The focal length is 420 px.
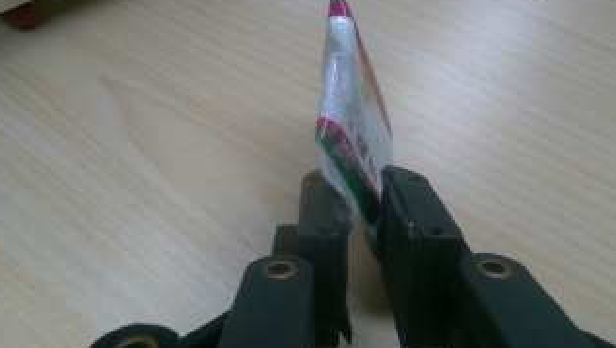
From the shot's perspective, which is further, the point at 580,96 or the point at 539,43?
the point at 539,43

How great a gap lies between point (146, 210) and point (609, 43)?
0.280 m

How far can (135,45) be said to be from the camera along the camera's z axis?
18.8cm

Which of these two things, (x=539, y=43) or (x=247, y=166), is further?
(x=539, y=43)

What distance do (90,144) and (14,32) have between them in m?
0.077

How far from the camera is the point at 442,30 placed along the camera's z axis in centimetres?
23.3

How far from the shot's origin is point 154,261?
0.417ft

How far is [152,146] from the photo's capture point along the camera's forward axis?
0.154m

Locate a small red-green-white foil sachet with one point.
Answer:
[352, 115]

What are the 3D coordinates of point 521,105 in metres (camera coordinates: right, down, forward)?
(0.103, -0.033, 0.200)

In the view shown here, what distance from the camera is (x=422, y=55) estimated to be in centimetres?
21.5

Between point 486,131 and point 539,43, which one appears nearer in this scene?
point 486,131

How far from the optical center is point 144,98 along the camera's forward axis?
0.553 feet

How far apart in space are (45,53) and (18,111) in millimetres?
35

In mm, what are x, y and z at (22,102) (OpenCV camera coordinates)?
(-106, -27, 159)

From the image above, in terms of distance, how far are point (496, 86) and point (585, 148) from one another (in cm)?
5.0

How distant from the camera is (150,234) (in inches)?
5.22

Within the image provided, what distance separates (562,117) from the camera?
198mm
